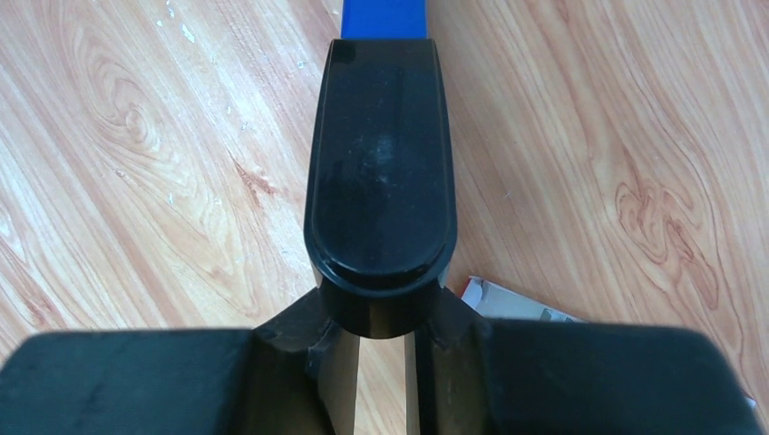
The along-axis distance from the fingertips to the box at 516,304 works out to 0.8 cm.
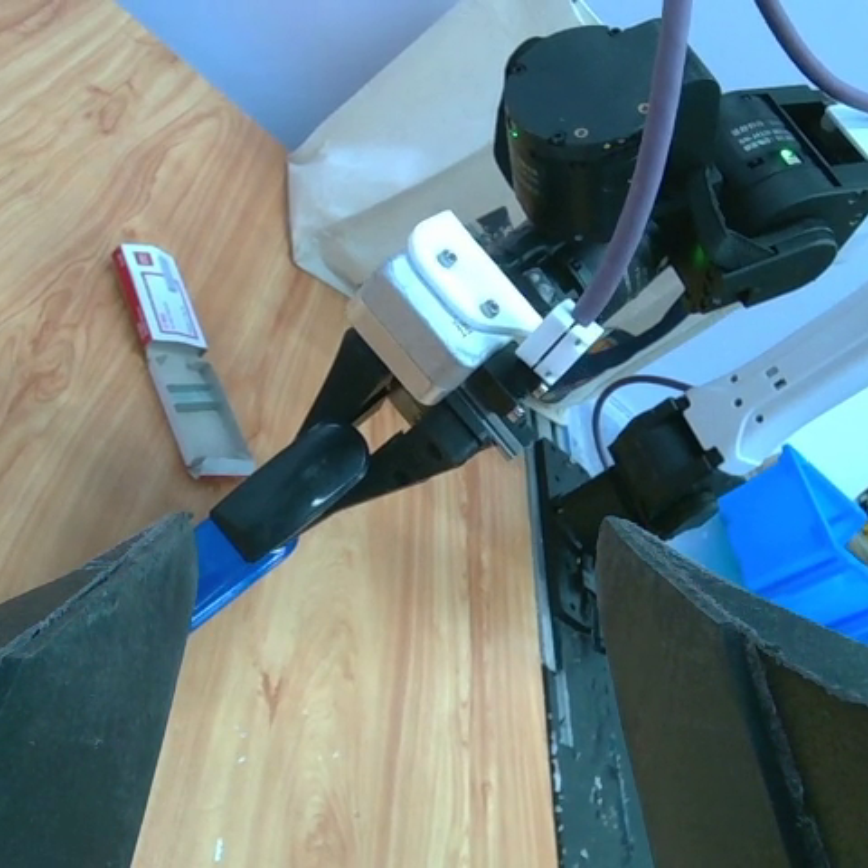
The along-axis distance from the fingertips to the stapler at 293,489 works out to 8.9 cm.
